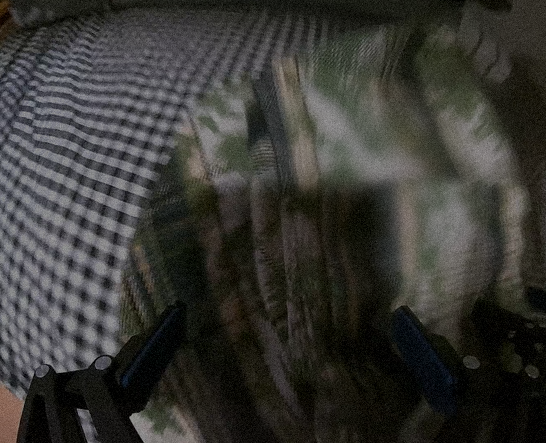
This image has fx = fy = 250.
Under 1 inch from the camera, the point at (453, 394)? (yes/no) No.
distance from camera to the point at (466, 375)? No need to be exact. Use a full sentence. From where the picture was taken, the point at (466, 375) is about 2 inches away.
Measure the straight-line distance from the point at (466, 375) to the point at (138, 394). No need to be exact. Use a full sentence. The segment joining the point at (466, 375) and the point at (138, 394) has a length of 4 inches.
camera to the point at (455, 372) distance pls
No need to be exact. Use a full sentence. As far as I can tell, the point at (455, 372) is 2 inches from the camera.
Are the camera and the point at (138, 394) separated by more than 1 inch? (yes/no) Yes.
